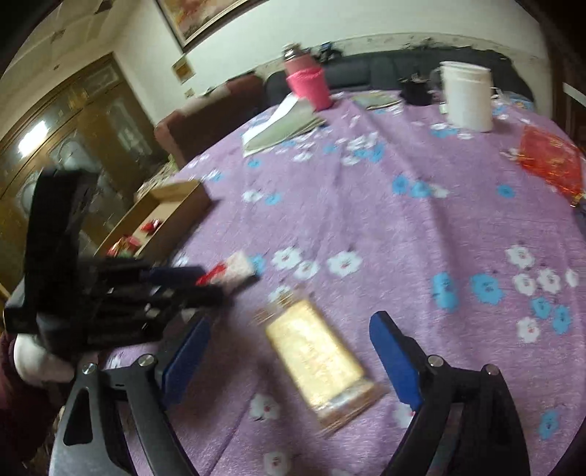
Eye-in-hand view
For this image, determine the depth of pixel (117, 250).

283 mm.

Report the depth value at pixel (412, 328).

114 mm.

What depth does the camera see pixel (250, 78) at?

1402 mm.

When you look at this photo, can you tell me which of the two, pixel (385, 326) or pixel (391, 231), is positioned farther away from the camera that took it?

Pixel (391, 231).

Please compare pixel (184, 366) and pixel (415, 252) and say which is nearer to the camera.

Pixel (184, 366).

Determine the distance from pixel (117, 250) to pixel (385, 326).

374 mm.

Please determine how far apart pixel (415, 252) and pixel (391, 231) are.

28 mm.

